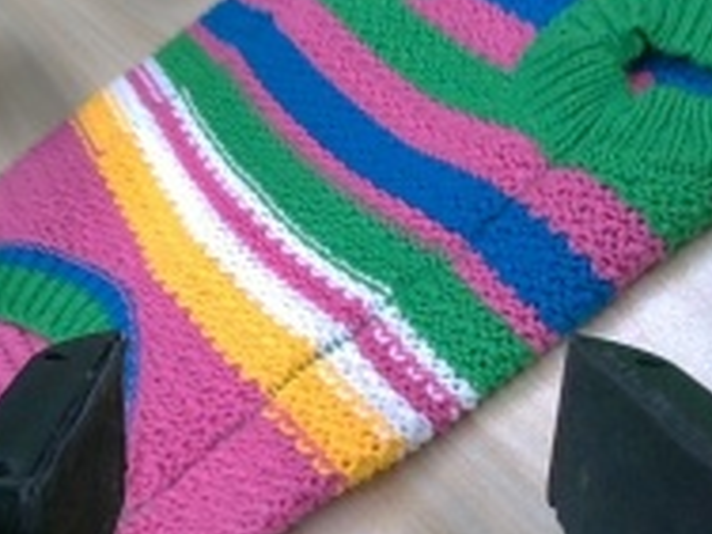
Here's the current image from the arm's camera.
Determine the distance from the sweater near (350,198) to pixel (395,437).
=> around 2.5 inches
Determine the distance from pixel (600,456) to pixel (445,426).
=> around 2.7 inches
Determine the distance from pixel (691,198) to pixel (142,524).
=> around 4.9 inches
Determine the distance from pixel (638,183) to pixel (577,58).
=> around 1.5 inches
